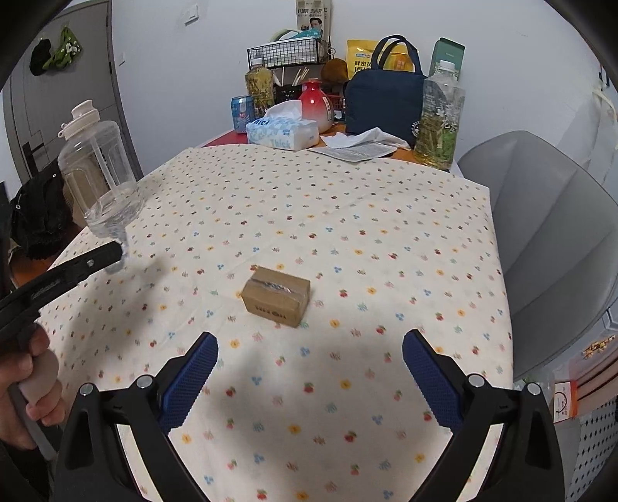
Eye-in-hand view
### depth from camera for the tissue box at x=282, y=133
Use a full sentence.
The tissue box at x=282, y=133 sits 411 millimetres from the camera.

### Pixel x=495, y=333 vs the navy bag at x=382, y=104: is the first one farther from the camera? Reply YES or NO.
NO

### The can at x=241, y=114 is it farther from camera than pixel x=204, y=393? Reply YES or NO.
YES

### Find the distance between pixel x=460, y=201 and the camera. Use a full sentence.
Pixel x=460, y=201 is at a depth of 314 millimetres.

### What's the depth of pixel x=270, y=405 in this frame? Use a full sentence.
From the lens, pixel x=270, y=405 is about 142 millimetres away.

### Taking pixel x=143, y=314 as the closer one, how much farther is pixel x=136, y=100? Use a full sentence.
Relative to pixel x=143, y=314, pixel x=136, y=100 is further back by 715 millimetres.

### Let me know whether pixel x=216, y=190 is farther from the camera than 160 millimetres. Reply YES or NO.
YES

